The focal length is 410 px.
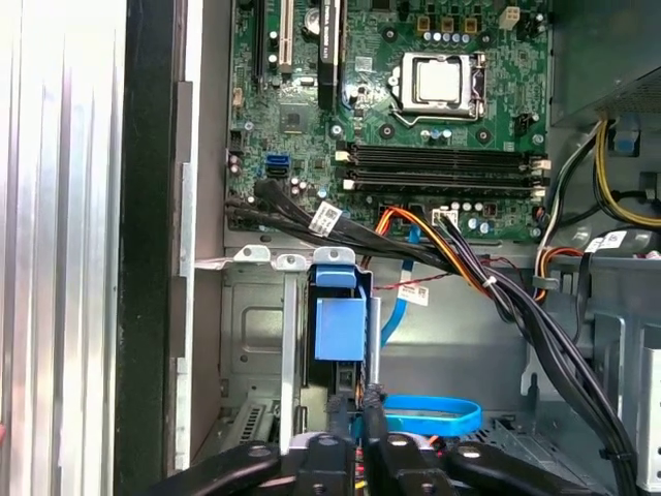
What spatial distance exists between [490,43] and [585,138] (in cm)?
10.6

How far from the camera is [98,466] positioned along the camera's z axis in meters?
0.328

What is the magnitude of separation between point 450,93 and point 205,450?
0.300 meters

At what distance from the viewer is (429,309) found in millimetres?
332

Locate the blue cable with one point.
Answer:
(434,416)

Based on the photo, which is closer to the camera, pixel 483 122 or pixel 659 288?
pixel 659 288

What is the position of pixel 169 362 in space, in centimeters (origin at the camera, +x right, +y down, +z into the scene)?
(-6.1, 4.2, 15.7)

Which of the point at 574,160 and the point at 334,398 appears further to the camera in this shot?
the point at 574,160

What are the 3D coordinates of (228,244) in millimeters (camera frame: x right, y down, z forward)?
(-77, -7, 313)

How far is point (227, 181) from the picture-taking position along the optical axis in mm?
305

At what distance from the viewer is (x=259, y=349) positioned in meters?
0.323

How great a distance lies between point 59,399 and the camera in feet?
1.070

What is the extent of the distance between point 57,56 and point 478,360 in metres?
0.418

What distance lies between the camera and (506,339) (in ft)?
1.098

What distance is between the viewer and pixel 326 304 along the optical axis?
0.171 meters

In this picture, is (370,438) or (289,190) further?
(289,190)

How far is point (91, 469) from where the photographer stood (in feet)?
1.078

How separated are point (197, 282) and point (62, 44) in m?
0.236
